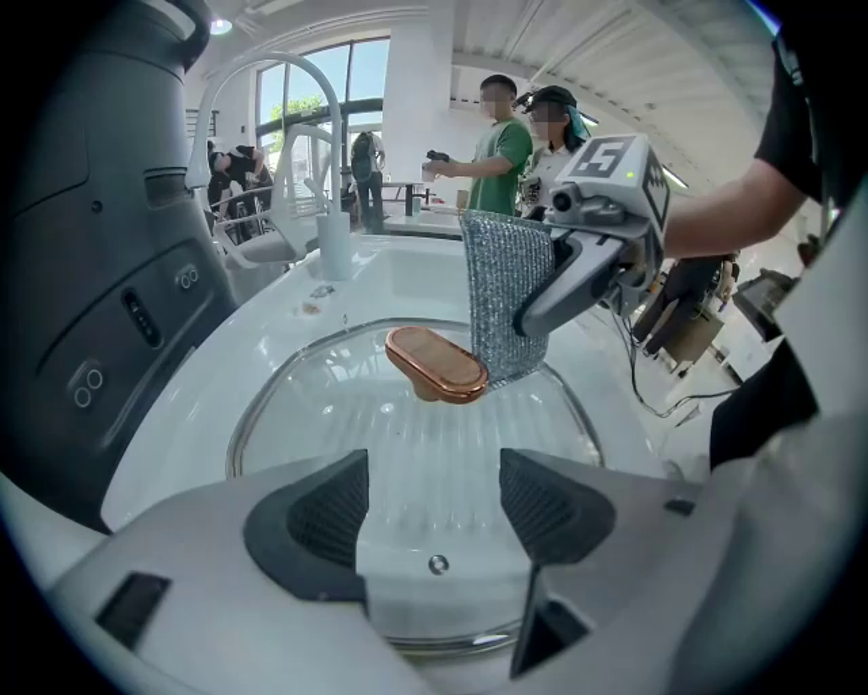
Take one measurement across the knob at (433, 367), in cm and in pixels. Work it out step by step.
True span ≈ 6.7 cm
Endpoints: (385, 339), (480, 396)
Apparent span = sqrt((480 - 385)^2 + (396 - 339)^2) = 111 px
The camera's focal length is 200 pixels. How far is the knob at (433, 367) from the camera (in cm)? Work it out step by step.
Depth = focal length * true span / apparent span = 200 * 6.7 / 111 = 12.1 cm
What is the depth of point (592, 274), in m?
0.12
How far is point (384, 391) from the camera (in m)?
0.21
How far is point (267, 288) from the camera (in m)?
0.25
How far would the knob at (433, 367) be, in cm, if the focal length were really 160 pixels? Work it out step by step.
Depth = focal length * true span / apparent span = 160 * 6.7 / 111 = 9.7 cm
